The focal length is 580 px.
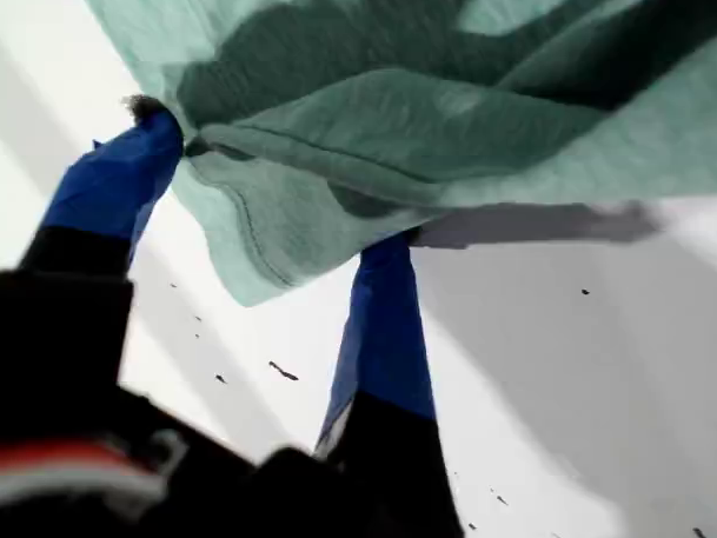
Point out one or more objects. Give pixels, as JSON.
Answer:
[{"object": "tshirt", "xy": [459, 117]}]

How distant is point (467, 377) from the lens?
0.171 m

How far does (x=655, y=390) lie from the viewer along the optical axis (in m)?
0.146

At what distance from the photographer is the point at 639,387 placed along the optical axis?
0.485 feet

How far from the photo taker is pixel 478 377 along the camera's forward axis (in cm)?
16.9

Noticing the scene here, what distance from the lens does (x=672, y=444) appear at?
0.155 m

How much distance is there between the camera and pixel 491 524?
0.214 m
